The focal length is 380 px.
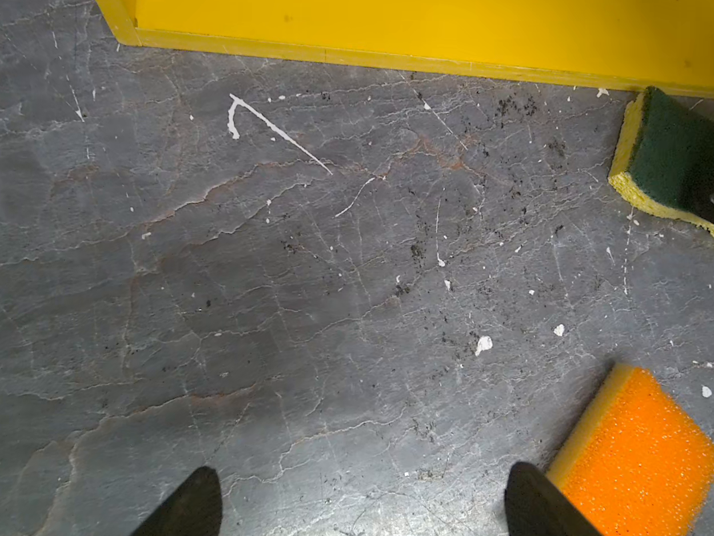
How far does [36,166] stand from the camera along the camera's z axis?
19.4 centimetres

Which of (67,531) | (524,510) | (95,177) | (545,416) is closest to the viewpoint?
(524,510)

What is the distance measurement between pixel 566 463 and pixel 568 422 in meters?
0.03

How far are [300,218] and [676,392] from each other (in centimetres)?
25.8

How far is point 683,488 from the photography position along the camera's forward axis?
0.20 meters

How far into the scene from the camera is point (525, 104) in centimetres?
25.9

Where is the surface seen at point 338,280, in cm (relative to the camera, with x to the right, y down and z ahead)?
(-1.0, 0.6, 21.2)

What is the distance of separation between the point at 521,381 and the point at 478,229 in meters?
0.09

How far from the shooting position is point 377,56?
0.767 ft

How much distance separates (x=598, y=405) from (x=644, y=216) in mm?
130

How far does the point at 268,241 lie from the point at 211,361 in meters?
0.06

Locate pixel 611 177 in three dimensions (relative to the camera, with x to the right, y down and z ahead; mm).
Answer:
(174, -57, 257)

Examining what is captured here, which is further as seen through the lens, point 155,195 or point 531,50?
point 531,50

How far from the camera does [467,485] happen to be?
20.4cm

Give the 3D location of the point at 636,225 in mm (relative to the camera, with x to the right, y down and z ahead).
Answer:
(192, -27, 259)

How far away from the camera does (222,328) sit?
19.6 cm

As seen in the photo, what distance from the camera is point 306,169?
22.0 cm

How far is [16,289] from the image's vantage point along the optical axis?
0.598 feet

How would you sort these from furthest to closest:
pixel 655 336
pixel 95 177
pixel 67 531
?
pixel 655 336
pixel 95 177
pixel 67 531

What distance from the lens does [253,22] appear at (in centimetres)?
21.8

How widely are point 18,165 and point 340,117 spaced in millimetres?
165
